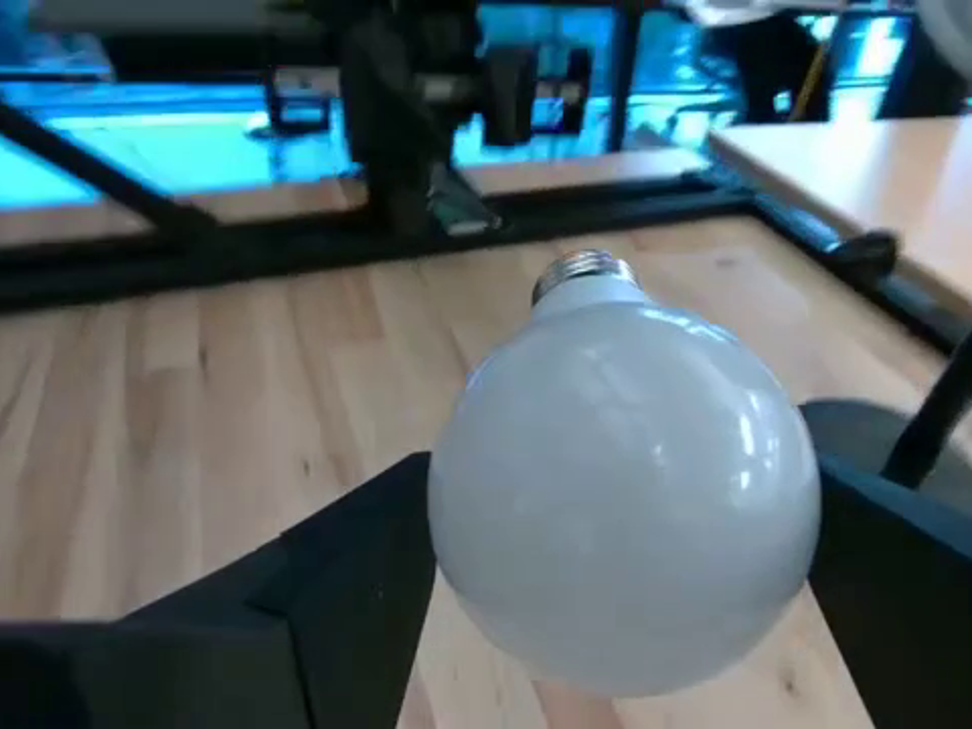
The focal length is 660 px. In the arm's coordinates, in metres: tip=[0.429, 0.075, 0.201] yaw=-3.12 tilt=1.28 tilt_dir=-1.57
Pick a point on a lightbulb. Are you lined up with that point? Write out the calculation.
Lightbulb: pixel (612, 517)
Going straight down, the gripper lands at: (622, 480)
Offset right in the picture ≈ -0.005 m
Offset up in the picture ≈ -0.023 m
Picture right, in the arm's axes = (cos(yaw), sin(yaw)) = (cos(-3.12), sin(-3.12)) = (-1.000, -0.022)
Picture up, in the arm's axes = (-sin(yaw), cos(yaw)) = (0.022, -1.000)
Move = offset right × picture right + offset up × picture up = -0.005 × (-1.000, -0.022) + (-0.023) × (0.022, -1.000) = (0.004, 0.023) m
Goal = tip + move = (0.429, 0.075) + (0.004, 0.023) = (0.433, 0.098) m
Distance to move = √(0.004² + 0.023²) = 0.023 m
Lined up (within 0.02 m)? 0.023 ≥ 0.02, so no
